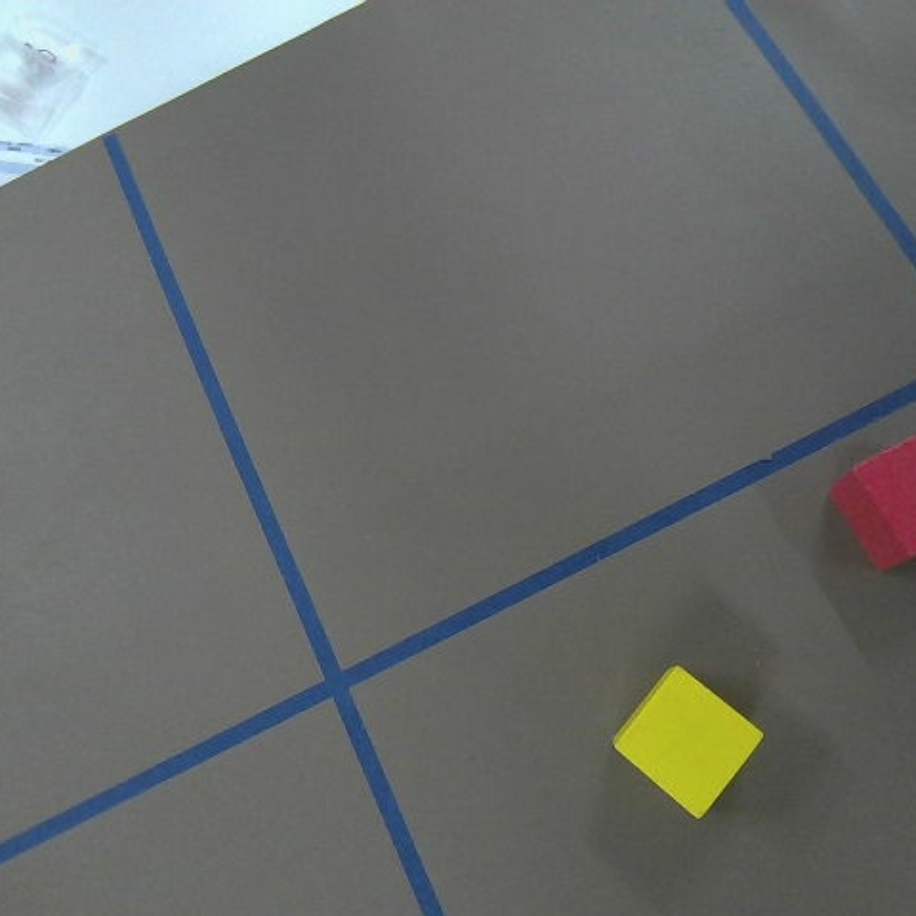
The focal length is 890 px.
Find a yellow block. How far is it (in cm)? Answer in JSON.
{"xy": [684, 735], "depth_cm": 41.3}
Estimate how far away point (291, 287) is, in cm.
55.1
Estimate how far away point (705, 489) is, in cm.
49.0
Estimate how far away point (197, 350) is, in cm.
54.9
